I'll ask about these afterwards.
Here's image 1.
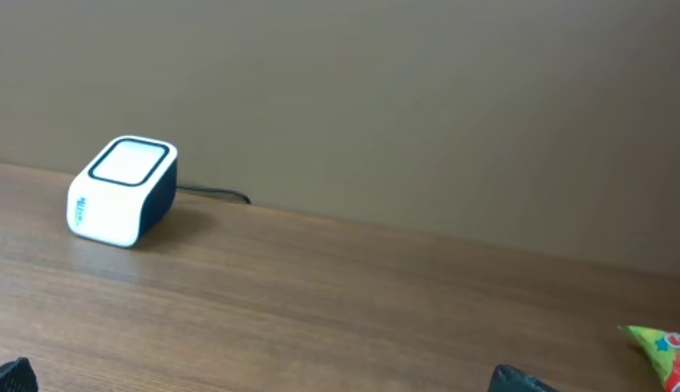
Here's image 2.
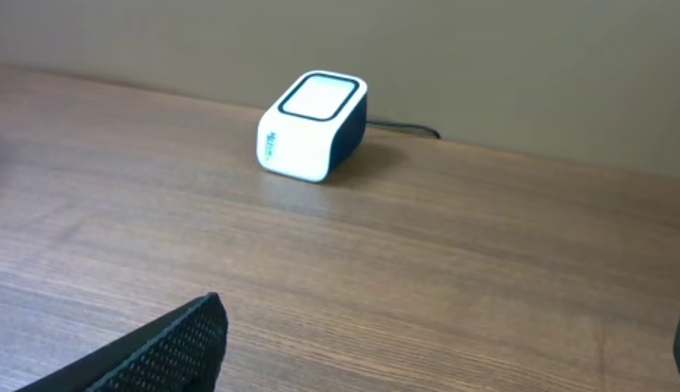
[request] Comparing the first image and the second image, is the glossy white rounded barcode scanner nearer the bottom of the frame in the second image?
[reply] no
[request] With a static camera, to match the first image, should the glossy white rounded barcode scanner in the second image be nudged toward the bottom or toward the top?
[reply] toward the bottom
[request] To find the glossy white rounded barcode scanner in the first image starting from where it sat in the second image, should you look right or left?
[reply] left
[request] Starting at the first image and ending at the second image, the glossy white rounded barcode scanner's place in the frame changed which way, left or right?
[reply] right
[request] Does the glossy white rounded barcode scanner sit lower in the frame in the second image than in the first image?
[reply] no
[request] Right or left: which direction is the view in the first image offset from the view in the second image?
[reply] right
